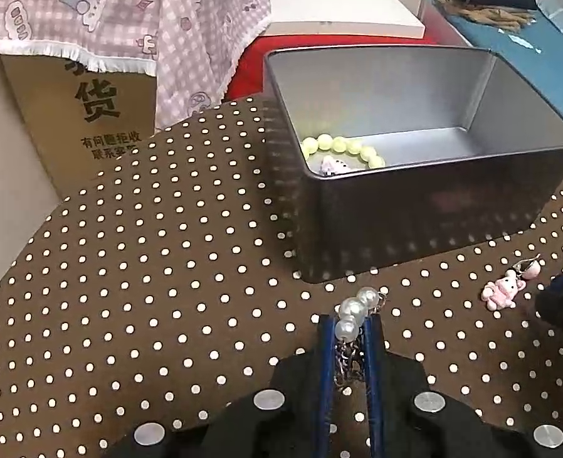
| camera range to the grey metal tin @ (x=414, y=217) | 15.4 centimetres. |
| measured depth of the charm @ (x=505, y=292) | 16.9 centimetres. |
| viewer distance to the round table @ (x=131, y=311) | 17.1 centimetres. |
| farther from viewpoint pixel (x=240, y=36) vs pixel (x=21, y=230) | Pixel (x=240, y=36). |
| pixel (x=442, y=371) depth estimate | 15.0 centimetres. |
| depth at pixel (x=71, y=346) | 15.9 centimetres. |
